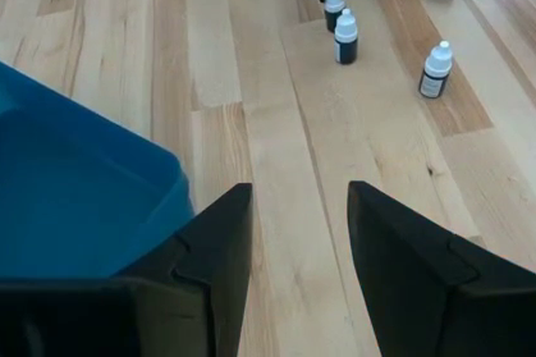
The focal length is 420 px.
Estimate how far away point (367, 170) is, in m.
0.29
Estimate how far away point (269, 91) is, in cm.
34.8
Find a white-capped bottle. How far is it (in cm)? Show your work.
Position in the image: (346, 35)
Edge pixels: (346, 8), (346, 64)
Size in the image = 64 - 8 = 56 px
Physical size ≈ 4.7 cm
Distance = focal length × physical size / size in the image = 420 × 4.7 / 56 = 35.2 cm
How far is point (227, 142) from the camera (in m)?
0.32
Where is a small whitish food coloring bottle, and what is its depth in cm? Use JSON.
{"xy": [439, 60], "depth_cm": 29.0}
